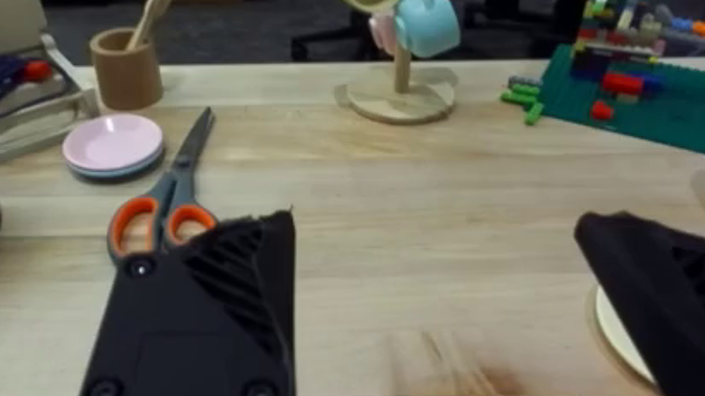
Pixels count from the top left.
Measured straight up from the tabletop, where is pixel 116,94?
approx. 0.016 meters
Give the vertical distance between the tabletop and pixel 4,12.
approx. 0.079 meters
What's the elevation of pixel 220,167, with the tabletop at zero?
approx. 0.000 meters
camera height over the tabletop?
approx. 0.295 meters
